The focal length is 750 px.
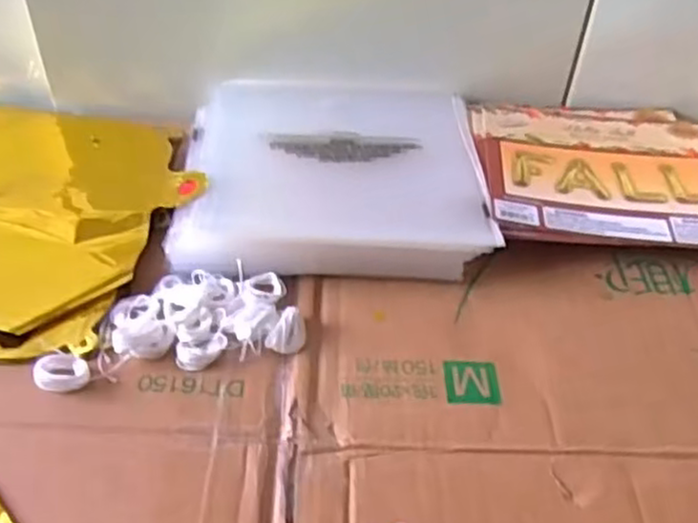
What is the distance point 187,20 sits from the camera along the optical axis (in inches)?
28.43

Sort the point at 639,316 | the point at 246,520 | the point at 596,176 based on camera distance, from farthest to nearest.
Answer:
the point at 596,176 > the point at 639,316 > the point at 246,520

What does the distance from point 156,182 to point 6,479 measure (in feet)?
0.825

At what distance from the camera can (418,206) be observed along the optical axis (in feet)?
1.823

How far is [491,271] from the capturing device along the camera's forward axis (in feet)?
1.788

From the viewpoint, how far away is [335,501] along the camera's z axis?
40.7 centimetres

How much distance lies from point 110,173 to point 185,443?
0.858ft

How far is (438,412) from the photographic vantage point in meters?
0.449

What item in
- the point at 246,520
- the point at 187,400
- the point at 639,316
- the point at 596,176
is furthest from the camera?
the point at 596,176

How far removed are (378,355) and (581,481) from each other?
0.465 ft

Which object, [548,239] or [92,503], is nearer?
[92,503]

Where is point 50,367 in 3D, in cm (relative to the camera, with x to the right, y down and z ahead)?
(-18.0, 6.4, 44.9)

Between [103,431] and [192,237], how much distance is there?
14.6 centimetres

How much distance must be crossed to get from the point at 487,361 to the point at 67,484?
25.9 centimetres

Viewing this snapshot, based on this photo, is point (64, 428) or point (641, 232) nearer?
point (64, 428)

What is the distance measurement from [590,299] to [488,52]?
354mm

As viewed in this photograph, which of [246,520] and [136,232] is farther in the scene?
[136,232]

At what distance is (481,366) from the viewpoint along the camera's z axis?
476 mm

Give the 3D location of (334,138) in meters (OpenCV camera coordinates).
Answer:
(-0.012, -0.101, 0.614)

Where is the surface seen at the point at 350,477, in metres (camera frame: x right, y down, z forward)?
(0.001, 0.121, 0.418)

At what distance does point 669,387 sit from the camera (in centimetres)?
46.6

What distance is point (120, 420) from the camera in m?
0.438

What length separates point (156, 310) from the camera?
1.618 ft
